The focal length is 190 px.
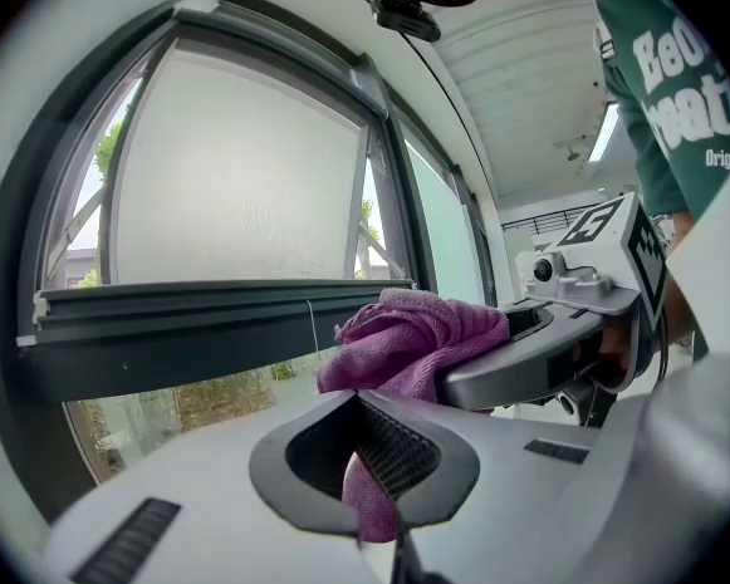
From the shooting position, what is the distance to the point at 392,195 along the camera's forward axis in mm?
631

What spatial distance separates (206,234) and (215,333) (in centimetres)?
32.3

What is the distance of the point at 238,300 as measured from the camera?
227 mm

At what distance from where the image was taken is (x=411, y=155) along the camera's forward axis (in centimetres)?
103.9

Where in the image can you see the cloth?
(371, 508)

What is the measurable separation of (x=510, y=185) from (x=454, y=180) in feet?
6.05

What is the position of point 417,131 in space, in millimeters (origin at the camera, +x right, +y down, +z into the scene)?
(450, -1330, 1290)

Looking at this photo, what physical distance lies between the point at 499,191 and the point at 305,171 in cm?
390.1

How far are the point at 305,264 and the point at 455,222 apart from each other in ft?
4.88

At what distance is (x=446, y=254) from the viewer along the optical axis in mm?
1236

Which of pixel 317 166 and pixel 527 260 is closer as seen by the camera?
pixel 317 166

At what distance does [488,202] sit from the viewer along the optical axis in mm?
2503

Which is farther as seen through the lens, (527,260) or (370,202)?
(527,260)

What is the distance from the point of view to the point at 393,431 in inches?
2.83

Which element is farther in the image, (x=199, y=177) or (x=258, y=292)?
(x=199, y=177)

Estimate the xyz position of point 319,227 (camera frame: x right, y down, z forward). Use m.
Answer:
(-0.153, -0.221, 0.625)

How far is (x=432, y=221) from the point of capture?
1119 mm

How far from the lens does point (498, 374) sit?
2.88 inches
